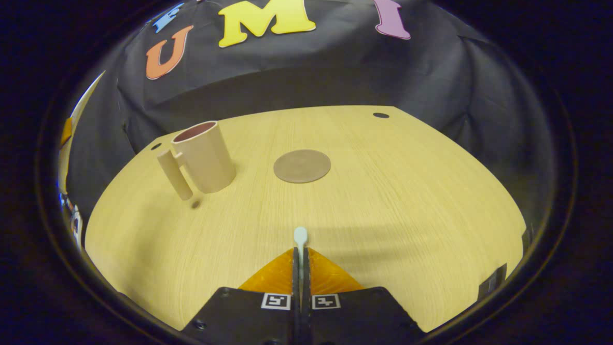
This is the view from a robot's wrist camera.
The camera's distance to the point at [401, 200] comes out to eight inches.
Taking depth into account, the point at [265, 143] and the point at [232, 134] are six inches apart.
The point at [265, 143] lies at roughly fourteen inches from the camera.
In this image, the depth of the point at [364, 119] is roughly eighteen inches.
